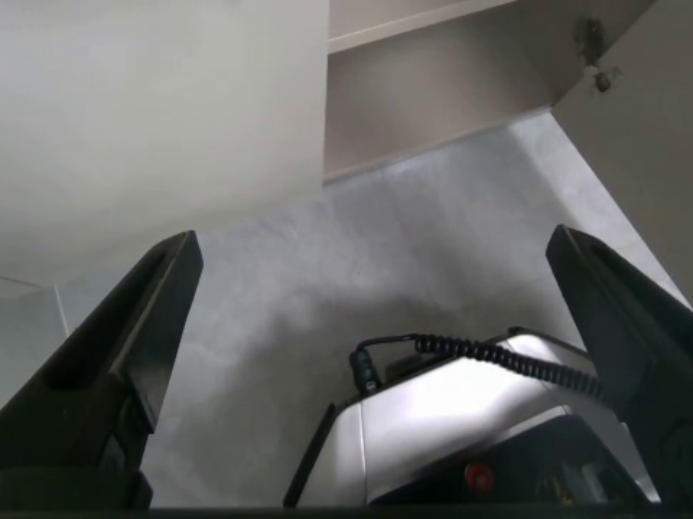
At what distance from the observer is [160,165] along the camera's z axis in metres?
0.418

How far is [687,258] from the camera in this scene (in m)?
0.635

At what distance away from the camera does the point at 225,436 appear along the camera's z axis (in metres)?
0.710

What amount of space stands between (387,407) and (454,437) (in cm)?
7.9

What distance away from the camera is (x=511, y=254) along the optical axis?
0.799 metres

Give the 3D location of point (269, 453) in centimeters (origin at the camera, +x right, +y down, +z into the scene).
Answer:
(-11.8, 29.6, 71.1)

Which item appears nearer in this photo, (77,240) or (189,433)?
(77,240)

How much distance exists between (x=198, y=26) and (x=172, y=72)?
43mm

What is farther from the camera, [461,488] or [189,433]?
[189,433]

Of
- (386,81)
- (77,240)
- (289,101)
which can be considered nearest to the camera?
(289,101)

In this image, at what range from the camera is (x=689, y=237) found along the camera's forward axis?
617 mm

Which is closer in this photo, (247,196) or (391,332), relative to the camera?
(247,196)

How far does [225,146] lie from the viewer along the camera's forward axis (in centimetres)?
43.5

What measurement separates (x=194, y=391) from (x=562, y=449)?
513mm

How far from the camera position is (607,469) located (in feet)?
1.634

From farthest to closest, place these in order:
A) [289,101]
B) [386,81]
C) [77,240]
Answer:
[386,81] → [77,240] → [289,101]

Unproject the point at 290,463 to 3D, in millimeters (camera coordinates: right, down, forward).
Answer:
(-85, 311, 711)

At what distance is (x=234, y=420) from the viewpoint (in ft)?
2.348

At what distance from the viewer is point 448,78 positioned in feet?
2.318

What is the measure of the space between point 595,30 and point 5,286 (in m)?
0.797

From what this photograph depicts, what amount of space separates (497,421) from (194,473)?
0.458m

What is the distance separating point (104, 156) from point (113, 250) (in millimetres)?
251

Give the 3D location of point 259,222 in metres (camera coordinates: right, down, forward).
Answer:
(-0.144, -0.060, 0.776)
